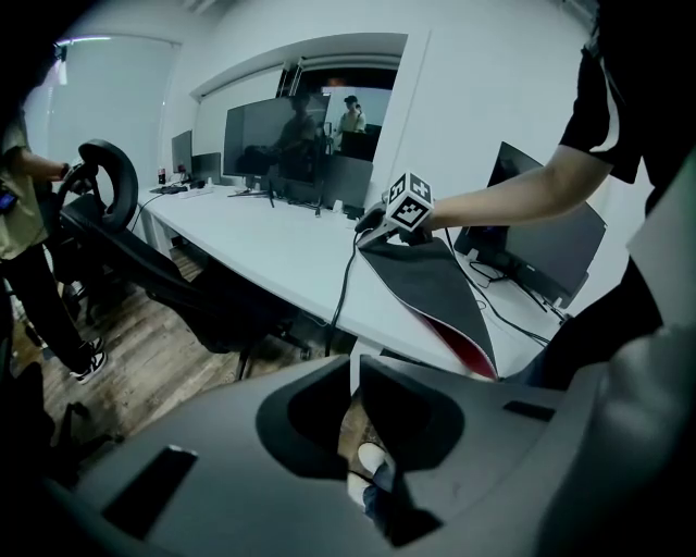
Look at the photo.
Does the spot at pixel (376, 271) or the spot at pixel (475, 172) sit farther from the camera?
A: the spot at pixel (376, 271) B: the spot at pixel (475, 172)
B: the spot at pixel (475, 172)
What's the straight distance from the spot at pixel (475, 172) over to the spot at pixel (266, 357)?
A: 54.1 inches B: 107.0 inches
A: 54.1 inches
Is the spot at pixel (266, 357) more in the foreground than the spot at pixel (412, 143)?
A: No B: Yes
A: No
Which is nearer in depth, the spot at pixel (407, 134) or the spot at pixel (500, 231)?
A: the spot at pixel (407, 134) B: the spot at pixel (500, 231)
B: the spot at pixel (500, 231)
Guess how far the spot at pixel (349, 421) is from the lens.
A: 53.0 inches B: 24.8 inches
B: 24.8 inches
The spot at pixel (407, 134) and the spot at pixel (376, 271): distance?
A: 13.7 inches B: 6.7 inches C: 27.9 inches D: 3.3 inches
C: 27.9 inches
